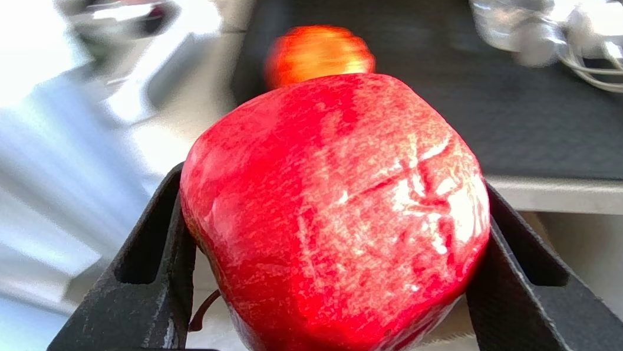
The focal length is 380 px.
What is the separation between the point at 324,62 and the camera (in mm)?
328

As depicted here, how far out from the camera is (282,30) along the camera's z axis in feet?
1.42

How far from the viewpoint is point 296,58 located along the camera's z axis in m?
0.34

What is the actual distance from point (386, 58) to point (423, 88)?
0.06 meters

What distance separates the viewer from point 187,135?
404 mm

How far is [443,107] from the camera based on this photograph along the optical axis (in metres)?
0.36

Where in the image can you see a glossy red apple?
(333,222)

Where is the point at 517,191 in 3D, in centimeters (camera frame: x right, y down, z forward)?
(16.7, 1.3, 31.7)

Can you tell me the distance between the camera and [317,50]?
33.6cm

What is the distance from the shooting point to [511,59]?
387 millimetres

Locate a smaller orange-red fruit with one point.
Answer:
[319,51]

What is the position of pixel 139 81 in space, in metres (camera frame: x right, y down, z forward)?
(-0.179, -0.098, 0.393)

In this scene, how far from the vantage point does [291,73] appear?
332 millimetres
